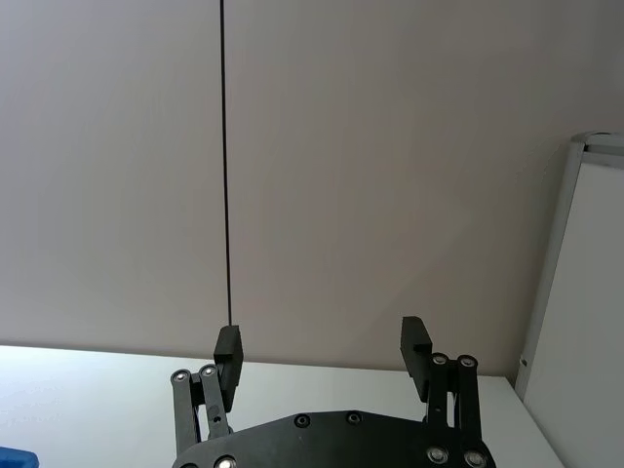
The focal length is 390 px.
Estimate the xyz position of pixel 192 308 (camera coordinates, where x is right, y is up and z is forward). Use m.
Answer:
(-0.179, -0.113, 0.584)

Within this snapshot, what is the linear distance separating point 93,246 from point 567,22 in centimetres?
67.6

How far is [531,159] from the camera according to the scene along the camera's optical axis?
1.576ft

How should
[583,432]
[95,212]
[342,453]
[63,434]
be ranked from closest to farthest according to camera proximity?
[342,453] < [583,432] < [63,434] < [95,212]

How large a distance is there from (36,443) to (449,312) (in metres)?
0.548

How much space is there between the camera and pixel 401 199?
51.1cm

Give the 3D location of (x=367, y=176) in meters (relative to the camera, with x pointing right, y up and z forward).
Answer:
(0.075, 0.076, 0.505)

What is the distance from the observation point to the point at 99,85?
1.605ft

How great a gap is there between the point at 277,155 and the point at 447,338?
36.6 centimetres

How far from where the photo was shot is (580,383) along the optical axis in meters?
0.423

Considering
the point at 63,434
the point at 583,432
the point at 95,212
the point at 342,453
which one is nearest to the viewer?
the point at 342,453

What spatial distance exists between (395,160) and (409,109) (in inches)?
2.52

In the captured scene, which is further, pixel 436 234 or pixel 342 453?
pixel 436 234

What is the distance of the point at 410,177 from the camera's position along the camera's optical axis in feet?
1.643

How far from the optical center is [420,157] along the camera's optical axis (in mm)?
492

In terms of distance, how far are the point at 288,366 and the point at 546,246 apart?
16.00 inches

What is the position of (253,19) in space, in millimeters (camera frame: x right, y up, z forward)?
(-67, 258, 456)

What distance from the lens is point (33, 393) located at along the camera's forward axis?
510 millimetres

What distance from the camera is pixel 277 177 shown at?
1.689 feet

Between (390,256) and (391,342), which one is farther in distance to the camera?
(391,342)

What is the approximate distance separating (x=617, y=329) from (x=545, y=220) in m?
0.171

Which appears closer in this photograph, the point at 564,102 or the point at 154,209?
the point at 564,102

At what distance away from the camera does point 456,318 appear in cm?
56.1
